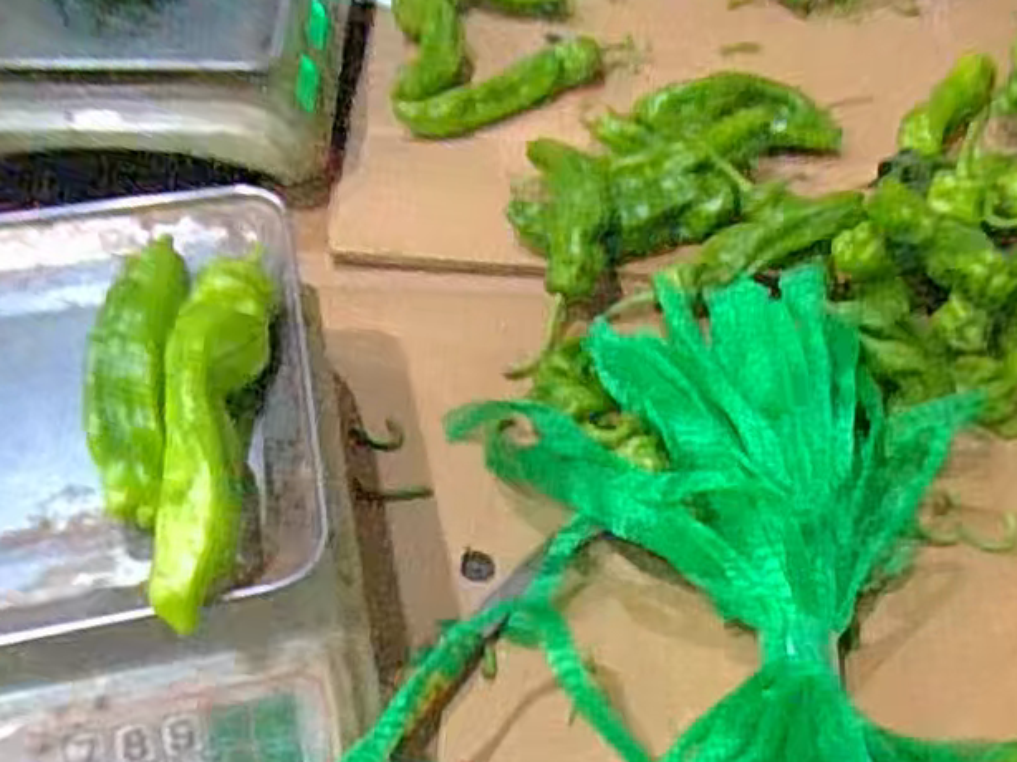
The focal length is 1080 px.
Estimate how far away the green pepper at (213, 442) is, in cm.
41.8
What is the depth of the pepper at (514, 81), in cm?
82.0
